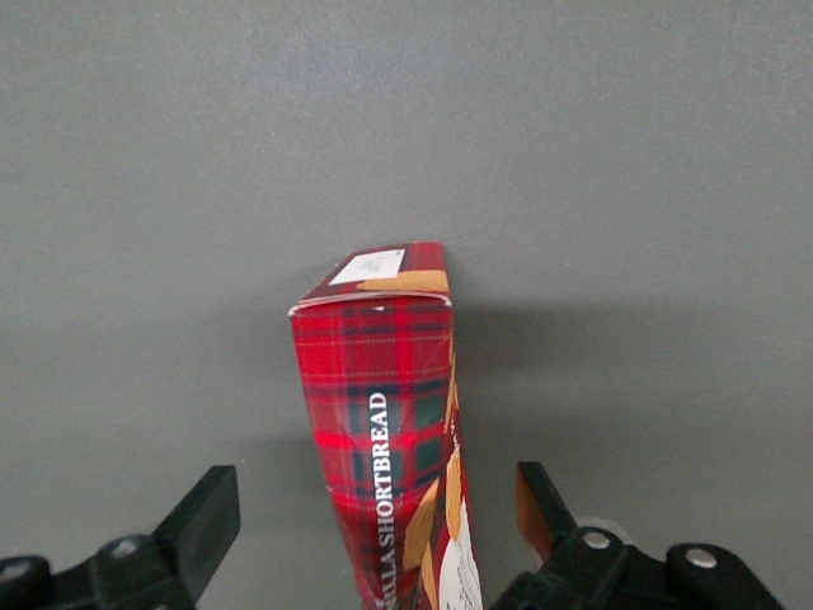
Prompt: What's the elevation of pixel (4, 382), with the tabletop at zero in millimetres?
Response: It's 0 mm up.

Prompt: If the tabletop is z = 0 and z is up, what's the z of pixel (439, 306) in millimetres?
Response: It's 101 mm up.

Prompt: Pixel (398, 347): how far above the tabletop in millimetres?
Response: Its height is 106 mm.

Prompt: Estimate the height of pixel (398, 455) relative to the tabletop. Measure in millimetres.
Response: Its height is 108 mm.

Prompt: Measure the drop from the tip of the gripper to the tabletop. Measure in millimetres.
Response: The drop is 77 mm.

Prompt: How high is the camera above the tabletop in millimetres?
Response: The camera is at 224 mm.

